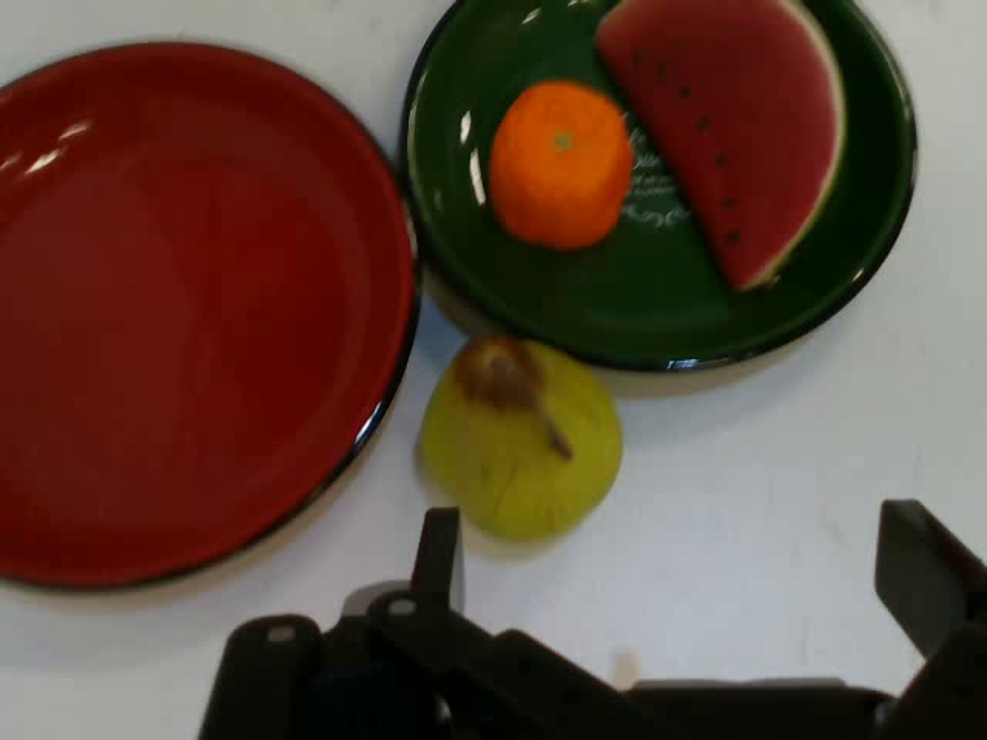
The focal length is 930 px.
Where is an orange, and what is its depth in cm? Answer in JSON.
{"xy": [560, 168], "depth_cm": 38.8}
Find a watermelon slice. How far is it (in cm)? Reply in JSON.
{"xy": [731, 84], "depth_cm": 40.8}
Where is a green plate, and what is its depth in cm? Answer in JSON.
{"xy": [642, 301], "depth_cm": 41.4}
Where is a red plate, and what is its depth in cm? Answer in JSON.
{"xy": [210, 278], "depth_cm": 42.1}
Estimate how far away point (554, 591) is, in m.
0.37
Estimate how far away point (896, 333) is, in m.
0.41
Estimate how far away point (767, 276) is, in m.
0.40
